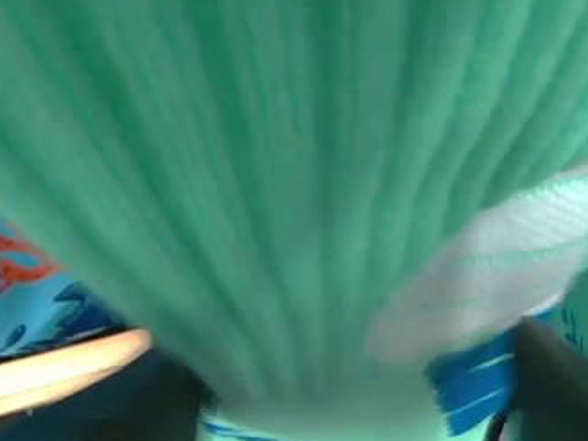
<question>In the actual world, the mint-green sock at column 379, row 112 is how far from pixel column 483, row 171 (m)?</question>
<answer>About 0.017 m, straight-line.</answer>
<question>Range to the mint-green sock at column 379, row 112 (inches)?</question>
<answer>Depth: 2.9 in.</answer>
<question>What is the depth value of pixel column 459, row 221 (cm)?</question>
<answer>8.8 cm, roughly.</answer>
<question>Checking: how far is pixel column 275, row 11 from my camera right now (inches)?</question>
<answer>Close to 2.5 in.</answer>
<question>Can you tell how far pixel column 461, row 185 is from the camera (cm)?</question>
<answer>Maybe 8.3 cm.</answer>
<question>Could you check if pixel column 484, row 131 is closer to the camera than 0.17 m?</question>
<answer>yep</answer>
